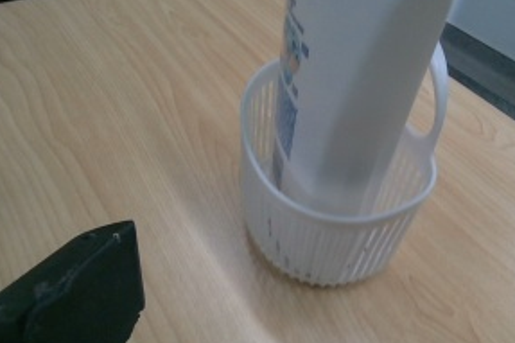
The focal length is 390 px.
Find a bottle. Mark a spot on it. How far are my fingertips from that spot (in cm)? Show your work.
Where the fingertips would meet: pixel (328, 232), depth ≈ 11.2 cm
Bottle: pixel (359, 36), depth ≈ 14.6 cm
Forward = object depth - fingertip depth = 14.6 - 11.2 = 3.4 cm
Right of the fingertips ≈ 1.5 cm
Down from the fingertips ≈ -7.1 cm
Total distance = √(forward² + right² + down²) = √(3.4² + 1.5² + (-7.1)²) = 8.0 cm
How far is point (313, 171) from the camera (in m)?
0.20
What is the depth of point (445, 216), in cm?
30.5
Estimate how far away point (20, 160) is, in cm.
30.7
